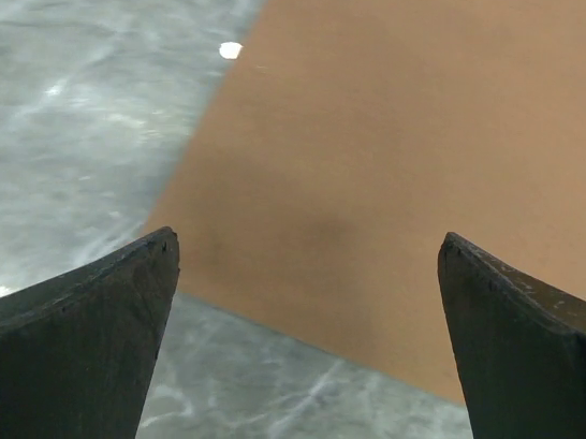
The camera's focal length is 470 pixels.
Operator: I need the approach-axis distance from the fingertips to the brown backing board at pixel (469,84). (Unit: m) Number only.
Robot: 0.139
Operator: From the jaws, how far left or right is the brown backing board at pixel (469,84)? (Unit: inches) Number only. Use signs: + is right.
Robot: 3.5
